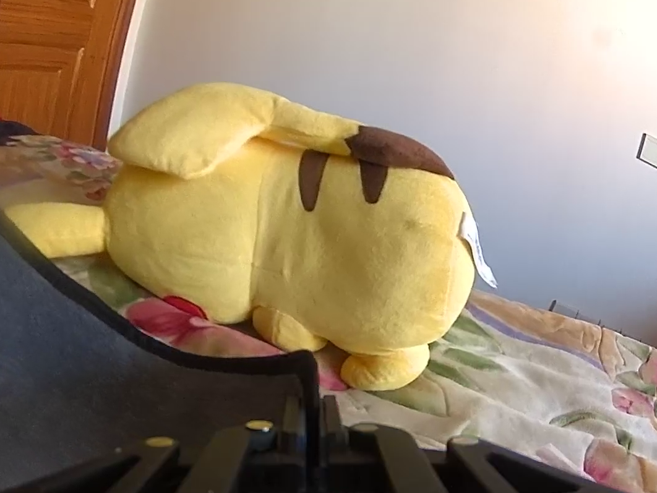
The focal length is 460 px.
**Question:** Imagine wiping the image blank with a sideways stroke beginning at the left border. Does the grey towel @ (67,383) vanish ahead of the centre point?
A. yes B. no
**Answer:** A

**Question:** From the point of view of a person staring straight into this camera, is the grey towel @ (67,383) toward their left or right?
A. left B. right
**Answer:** B

